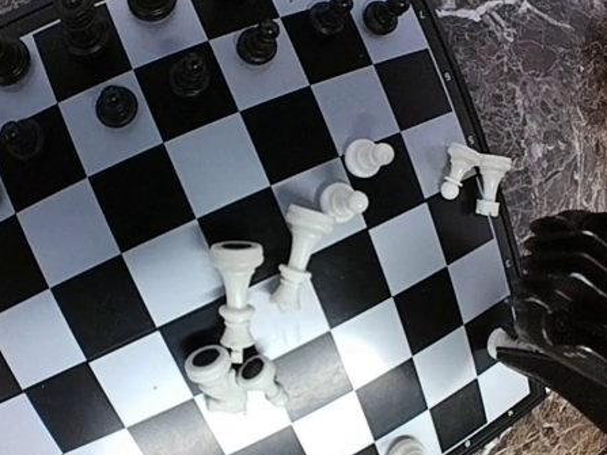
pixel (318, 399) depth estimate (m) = 0.192
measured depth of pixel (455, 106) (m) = 0.208
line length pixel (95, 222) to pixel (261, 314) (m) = 0.074
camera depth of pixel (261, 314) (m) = 0.183
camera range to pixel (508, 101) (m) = 0.238
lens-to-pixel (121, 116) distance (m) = 0.156
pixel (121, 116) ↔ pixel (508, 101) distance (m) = 0.199
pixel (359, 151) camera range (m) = 0.184
